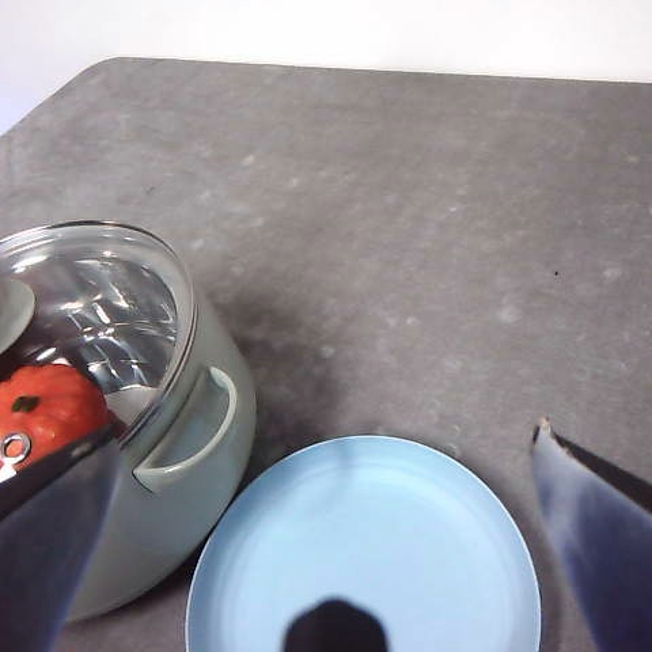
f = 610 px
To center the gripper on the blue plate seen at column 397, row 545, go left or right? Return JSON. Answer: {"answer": "right"}
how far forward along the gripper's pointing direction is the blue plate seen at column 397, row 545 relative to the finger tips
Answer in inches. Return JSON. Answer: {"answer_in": 7.4}
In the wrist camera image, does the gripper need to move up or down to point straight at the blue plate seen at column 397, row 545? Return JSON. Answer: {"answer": "down"}
